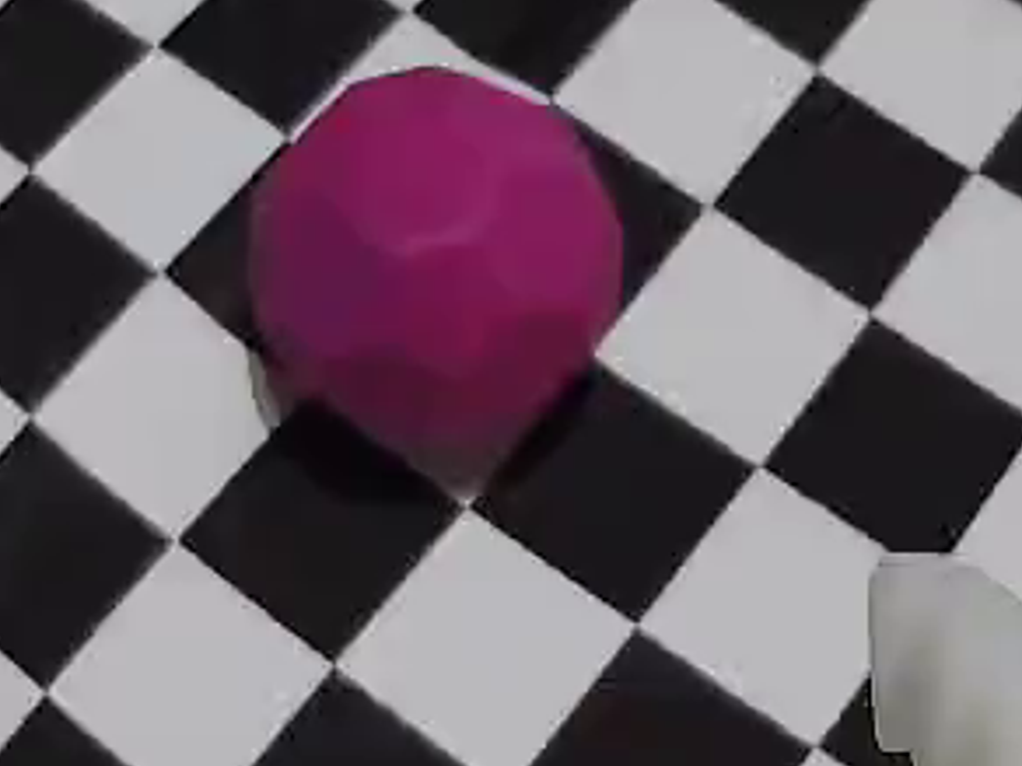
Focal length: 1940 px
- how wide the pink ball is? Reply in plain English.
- Just about 3.4 cm.
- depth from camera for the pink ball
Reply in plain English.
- I'd say 15.9 cm.
